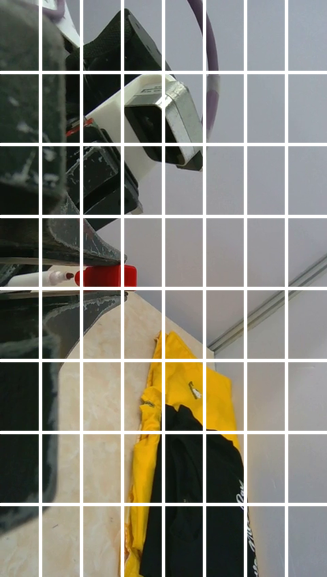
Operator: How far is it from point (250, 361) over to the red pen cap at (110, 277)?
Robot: 773 millimeters
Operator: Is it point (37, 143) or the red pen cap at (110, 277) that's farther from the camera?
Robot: the red pen cap at (110, 277)
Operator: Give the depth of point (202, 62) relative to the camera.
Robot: 632 millimeters
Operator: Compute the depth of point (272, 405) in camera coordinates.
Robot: 673 millimeters
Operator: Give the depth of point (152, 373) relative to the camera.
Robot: 656 millimeters
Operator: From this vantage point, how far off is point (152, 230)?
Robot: 816 millimeters
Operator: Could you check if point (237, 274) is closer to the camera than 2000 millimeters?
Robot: yep
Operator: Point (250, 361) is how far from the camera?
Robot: 823 millimeters
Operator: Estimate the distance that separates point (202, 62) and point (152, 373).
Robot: 691 millimeters
